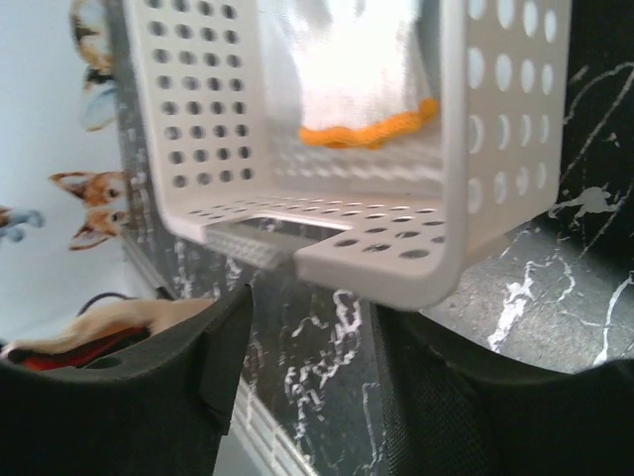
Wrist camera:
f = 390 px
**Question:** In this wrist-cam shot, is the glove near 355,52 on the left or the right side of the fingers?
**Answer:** right

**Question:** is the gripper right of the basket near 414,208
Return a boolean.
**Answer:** false

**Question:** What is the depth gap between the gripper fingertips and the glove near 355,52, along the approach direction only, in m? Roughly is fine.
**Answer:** ~0.09 metres

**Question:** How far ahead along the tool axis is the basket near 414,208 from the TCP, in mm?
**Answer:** ~42 millimetres

